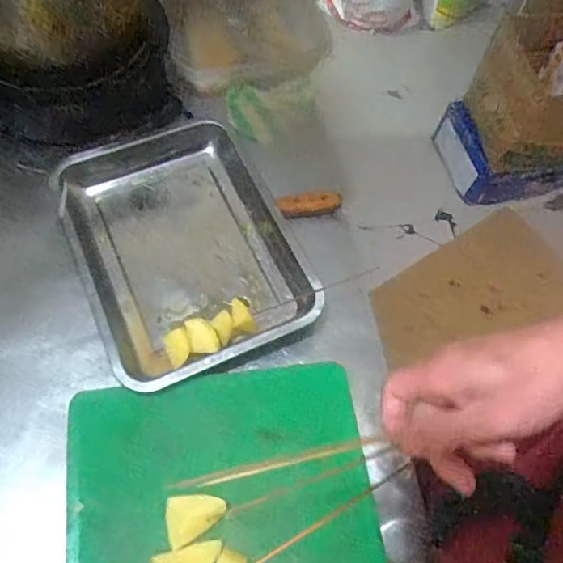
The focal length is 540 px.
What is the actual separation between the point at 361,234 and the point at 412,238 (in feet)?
0.65

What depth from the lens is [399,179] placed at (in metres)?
1.94

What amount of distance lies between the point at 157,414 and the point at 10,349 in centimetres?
20.5

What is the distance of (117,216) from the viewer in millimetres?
769

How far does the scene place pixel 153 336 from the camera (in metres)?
0.69

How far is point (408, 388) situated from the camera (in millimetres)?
379

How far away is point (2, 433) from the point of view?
0.62 metres

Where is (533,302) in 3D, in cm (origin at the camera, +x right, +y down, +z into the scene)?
(86.8, 7.4, 186.0)

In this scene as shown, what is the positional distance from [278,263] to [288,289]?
0.139ft

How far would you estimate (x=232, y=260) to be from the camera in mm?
753

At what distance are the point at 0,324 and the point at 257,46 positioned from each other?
692 mm

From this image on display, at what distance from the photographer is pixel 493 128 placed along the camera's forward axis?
1.70 metres

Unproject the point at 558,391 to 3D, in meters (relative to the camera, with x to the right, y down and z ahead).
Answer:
(0.175, 0.070, 0.342)

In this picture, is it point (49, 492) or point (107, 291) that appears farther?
point (107, 291)

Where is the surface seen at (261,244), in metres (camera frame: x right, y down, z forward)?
(-0.028, -0.051, 0.754)

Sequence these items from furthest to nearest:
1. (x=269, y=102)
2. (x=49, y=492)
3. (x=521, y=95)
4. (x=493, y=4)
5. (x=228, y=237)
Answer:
1. (x=493, y=4)
2. (x=521, y=95)
3. (x=269, y=102)
4. (x=228, y=237)
5. (x=49, y=492)

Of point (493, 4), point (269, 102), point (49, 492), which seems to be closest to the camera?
point (49, 492)

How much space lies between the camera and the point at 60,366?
66.0 cm

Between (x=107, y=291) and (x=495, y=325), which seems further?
(x=495, y=325)

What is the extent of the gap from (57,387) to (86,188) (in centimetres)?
28.8

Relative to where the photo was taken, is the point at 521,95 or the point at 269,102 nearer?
the point at 269,102

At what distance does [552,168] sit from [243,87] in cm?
136.9

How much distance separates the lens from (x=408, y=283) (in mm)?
1769
